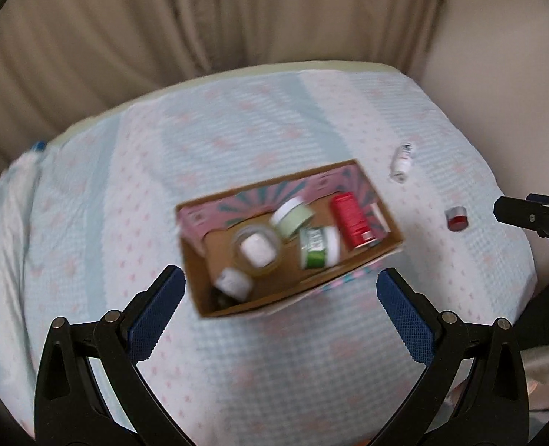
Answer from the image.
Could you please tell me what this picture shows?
It shows an open cardboard box with several small containers inside, resting on a patterned bedspread, with black gripper fingers at the bottom of the view.

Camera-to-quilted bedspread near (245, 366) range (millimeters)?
around 316 mm

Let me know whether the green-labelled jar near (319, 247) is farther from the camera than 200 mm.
yes

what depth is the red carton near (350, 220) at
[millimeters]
around 395 mm

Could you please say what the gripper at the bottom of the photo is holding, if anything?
Nothing; it's empty.

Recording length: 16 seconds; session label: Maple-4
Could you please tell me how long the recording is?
The recording is 16 seconds long.

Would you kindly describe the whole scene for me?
An open cardboard box sits on a pale, patterned bedspread and holds several small items, including a red one and some white and green ones. Two more small items lie on the bedspread to the right of the box. Black gripper fingers reach in from the bottom, and another dark mechanical part shows at the right edge.

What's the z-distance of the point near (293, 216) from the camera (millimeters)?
around 376 mm

